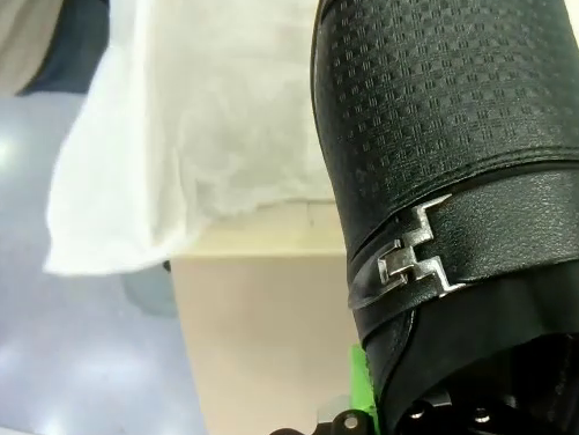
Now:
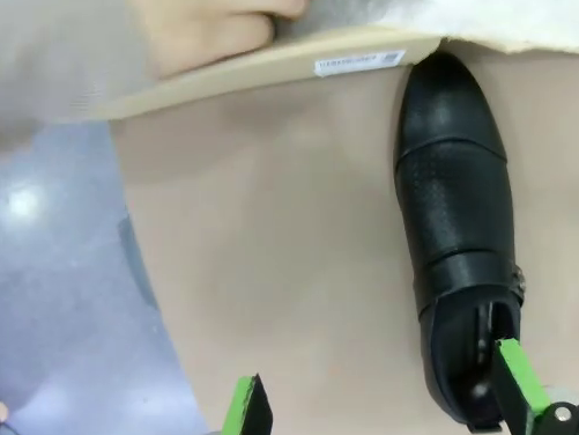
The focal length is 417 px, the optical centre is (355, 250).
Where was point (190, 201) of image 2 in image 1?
[220, 281]
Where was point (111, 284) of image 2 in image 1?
hidden
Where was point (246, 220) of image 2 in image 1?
[265, 302]
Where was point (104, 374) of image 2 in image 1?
[66, 346]
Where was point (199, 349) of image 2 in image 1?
[208, 388]
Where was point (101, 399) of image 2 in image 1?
[59, 369]
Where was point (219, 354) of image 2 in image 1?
[224, 393]
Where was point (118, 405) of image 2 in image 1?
[75, 377]
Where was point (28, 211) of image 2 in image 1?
[11, 179]
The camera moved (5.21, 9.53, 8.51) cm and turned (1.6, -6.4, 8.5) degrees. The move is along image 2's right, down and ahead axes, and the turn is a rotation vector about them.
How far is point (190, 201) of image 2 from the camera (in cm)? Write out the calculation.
In image 1: (220, 281)
Lens distortion: too large to triangulate
Depth ≈ 31.4 cm
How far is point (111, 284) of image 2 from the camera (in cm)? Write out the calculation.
In image 1: hidden, so can't triangulate
Depth ≈ 124.3 cm
